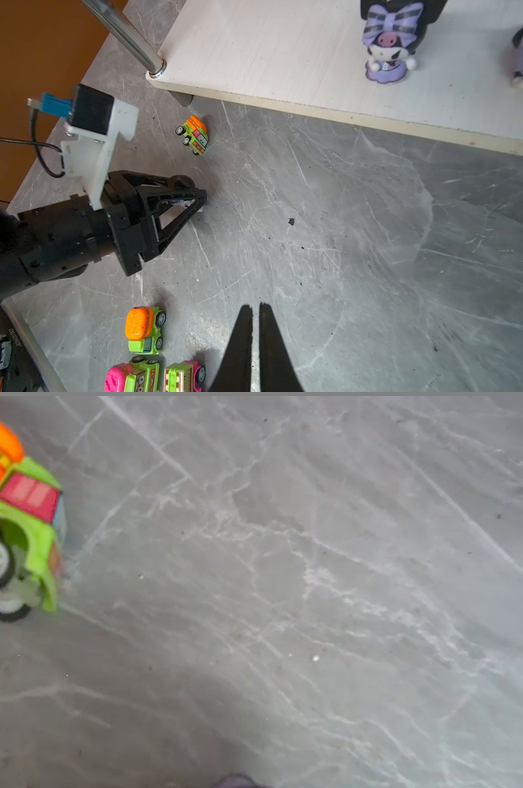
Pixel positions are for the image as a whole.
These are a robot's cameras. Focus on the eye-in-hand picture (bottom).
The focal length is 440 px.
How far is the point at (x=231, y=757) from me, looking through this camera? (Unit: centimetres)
12.3
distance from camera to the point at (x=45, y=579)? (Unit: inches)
3.7
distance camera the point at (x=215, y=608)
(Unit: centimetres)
13.0
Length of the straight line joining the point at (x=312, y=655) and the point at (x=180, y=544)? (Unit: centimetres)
5.1
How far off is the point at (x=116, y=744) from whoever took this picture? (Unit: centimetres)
11.4
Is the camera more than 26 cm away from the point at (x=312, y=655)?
No.
